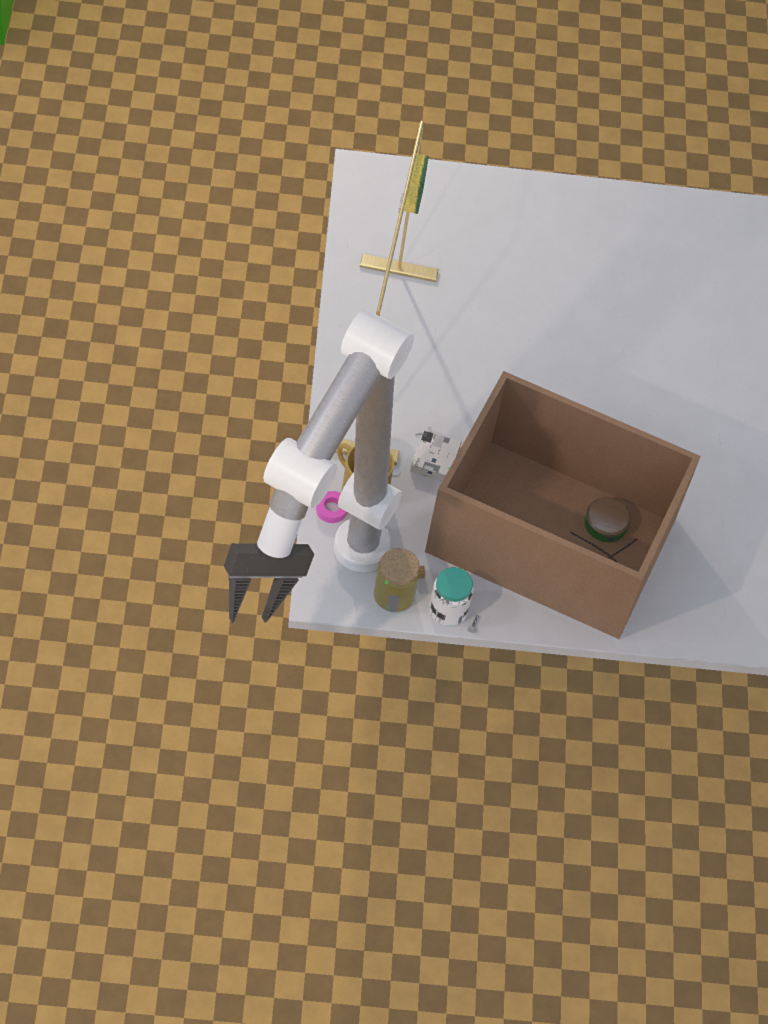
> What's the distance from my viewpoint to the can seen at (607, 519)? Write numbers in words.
Four hundred five centimetres.
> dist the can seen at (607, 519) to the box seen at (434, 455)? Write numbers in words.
Thirty-five centimetres.
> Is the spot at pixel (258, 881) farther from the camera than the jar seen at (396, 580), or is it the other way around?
The spot at pixel (258, 881).
